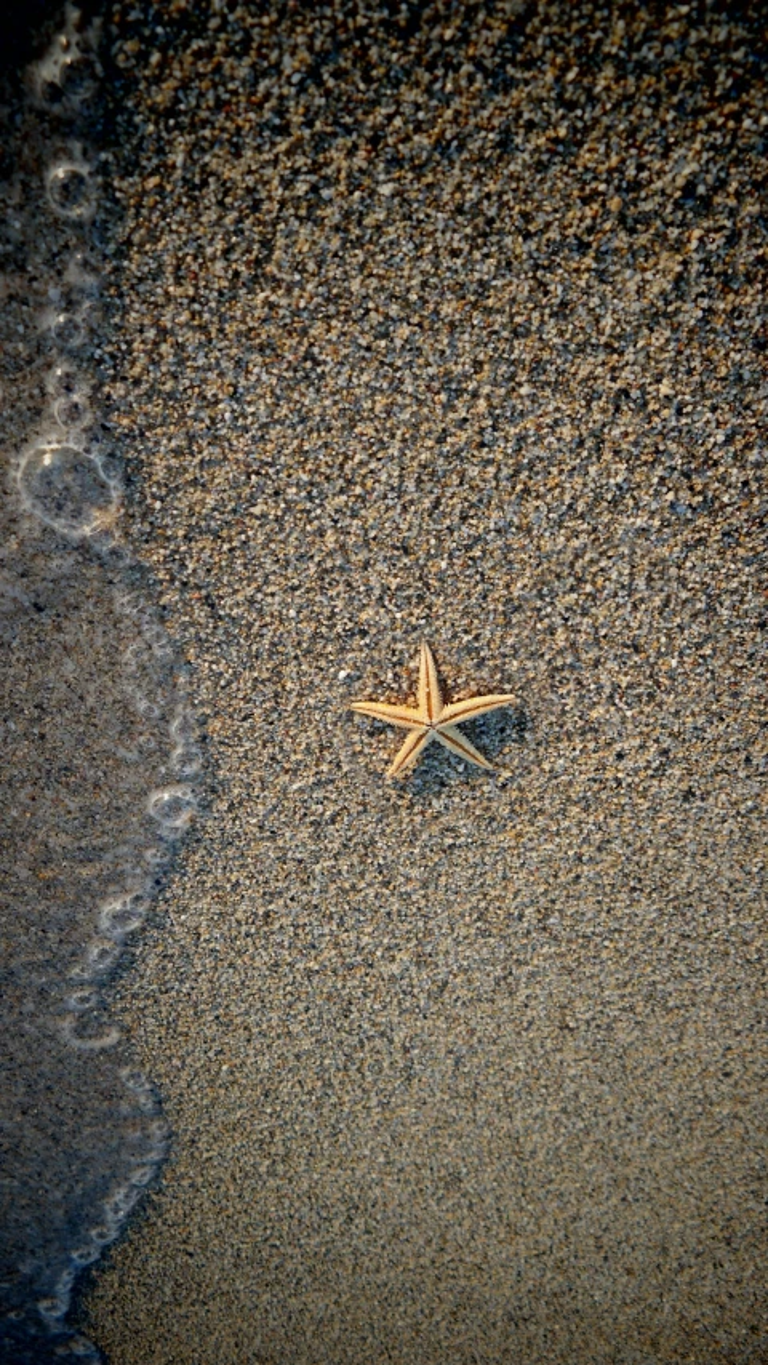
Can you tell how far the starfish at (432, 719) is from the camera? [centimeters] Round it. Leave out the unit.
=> 28
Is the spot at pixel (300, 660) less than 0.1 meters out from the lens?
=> no
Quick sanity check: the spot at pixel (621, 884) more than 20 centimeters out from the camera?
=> yes
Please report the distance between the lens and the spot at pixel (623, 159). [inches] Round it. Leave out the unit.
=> 9
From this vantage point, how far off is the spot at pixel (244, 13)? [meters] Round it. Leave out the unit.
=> 0.23
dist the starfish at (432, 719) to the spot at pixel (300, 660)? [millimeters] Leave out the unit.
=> 52
